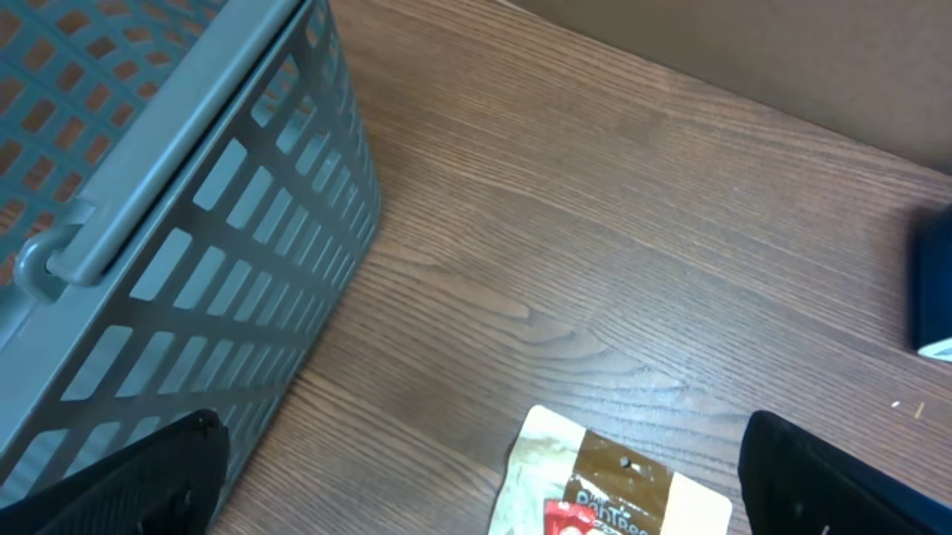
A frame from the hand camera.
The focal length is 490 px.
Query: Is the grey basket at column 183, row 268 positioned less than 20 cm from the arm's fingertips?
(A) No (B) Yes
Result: (B) Yes
